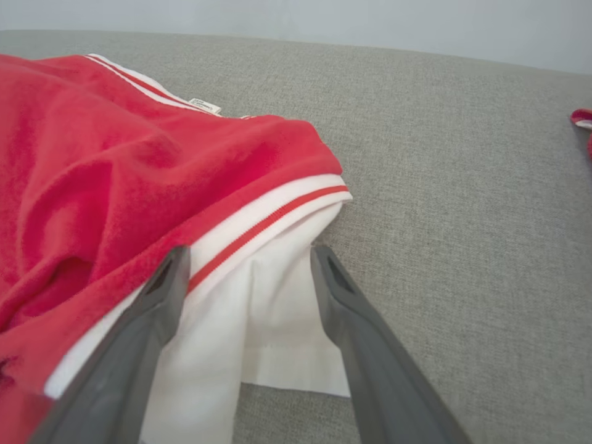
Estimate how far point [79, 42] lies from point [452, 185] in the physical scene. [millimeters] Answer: about 377 millimetres
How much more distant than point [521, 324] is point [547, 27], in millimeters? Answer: about 221 millimetres
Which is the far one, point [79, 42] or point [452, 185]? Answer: point [79, 42]
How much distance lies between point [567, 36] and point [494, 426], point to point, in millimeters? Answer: about 444 millimetres
